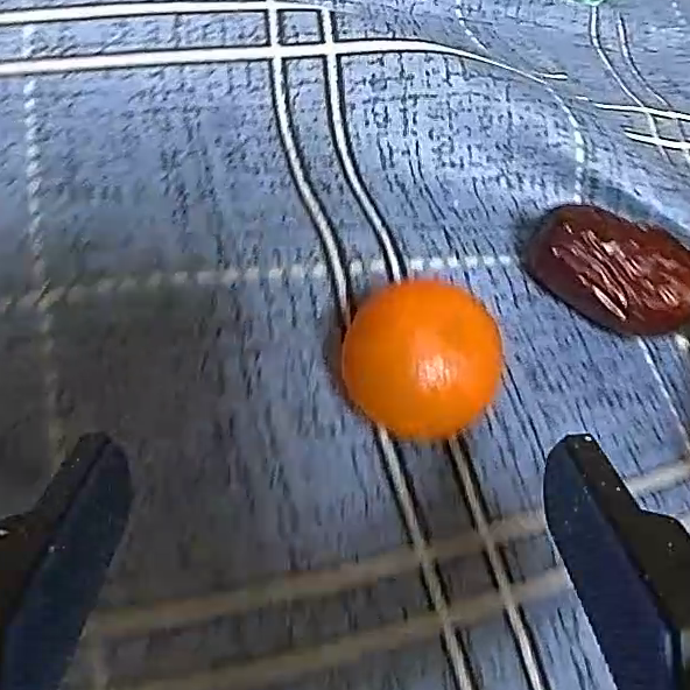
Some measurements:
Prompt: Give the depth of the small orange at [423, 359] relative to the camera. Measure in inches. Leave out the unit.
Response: 5.4

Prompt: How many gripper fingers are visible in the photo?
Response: Two fingers

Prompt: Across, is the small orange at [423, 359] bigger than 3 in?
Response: No.

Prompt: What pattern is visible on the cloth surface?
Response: The cloth has a pattern of intersecting pale lines on a blue-grey background.

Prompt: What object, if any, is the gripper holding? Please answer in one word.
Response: Nothing

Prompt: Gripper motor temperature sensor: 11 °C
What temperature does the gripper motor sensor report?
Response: 11 °C

